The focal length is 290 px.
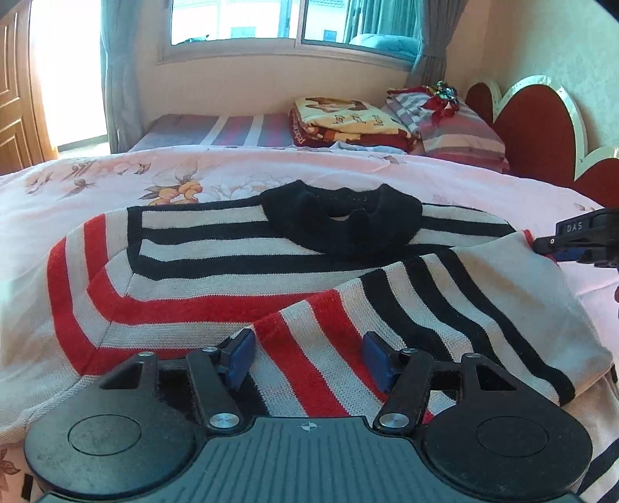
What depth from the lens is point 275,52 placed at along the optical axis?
1324mm

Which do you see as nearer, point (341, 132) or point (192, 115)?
point (341, 132)

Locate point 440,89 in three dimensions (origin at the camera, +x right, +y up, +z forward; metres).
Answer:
(0.688, 0.951, 1.209)

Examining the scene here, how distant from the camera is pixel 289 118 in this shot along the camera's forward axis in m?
1.43

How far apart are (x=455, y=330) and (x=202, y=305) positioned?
0.525 ft

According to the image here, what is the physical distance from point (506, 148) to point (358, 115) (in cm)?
86.3

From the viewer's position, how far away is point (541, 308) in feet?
0.60

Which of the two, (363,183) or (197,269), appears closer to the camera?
(197,269)

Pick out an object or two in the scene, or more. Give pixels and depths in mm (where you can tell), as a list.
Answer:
- folded patterned blanket [348, 120]: 1114 mm
- red scalloped headboard [542, 128]
- window [270, 19]
- pink bedspread [115, 181]: 287 mm
- black collar [341, 216]: 258 mm
- small striped sweater [240, 266]: 199 mm

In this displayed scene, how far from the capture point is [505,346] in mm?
162

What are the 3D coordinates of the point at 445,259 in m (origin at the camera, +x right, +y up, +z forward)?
(0.106, 0.007, 0.211)

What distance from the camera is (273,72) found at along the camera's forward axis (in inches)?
54.87

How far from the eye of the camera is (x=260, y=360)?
0.14 m

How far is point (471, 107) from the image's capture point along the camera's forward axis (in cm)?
144.6

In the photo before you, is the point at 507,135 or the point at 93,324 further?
the point at 507,135

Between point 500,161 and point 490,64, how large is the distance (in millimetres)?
903

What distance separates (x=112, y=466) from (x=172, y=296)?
0.14 metres

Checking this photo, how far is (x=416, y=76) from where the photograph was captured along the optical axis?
1409 mm
